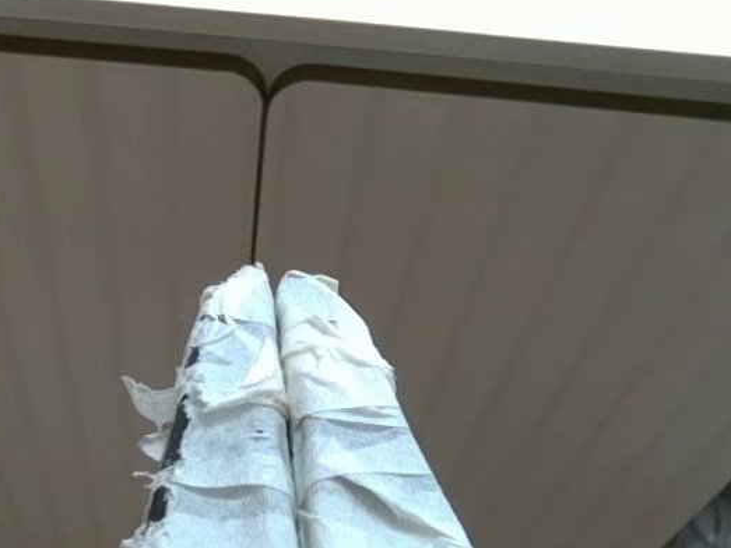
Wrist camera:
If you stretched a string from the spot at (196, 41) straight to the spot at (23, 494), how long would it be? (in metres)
Approx. 0.604 metres.

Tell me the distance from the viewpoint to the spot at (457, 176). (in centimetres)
Approx. 56.8 centimetres.

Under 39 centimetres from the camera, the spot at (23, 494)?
No.

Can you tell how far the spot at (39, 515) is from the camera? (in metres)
Approx. 0.954 metres.

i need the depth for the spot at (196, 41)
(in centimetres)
Approx. 50.7 centimetres.

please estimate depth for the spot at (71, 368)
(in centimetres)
Approx. 73.4 centimetres.

